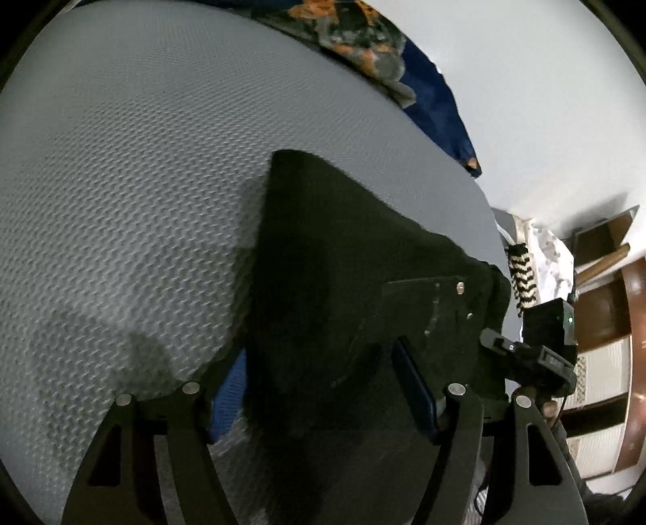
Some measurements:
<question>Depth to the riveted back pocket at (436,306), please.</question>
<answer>~16.0 cm</answer>
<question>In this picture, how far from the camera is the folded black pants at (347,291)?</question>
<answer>~12.0 cm</answer>
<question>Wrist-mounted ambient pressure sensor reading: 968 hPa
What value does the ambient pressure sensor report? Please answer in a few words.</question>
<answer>968 hPa</answer>
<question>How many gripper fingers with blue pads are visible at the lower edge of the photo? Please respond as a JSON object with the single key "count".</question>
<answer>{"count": 2}</answer>
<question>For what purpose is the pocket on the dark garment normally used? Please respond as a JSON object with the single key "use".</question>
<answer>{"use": "holding small personal items"}</answer>
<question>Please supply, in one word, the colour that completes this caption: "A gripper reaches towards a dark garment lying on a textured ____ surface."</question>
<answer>Grey</answer>
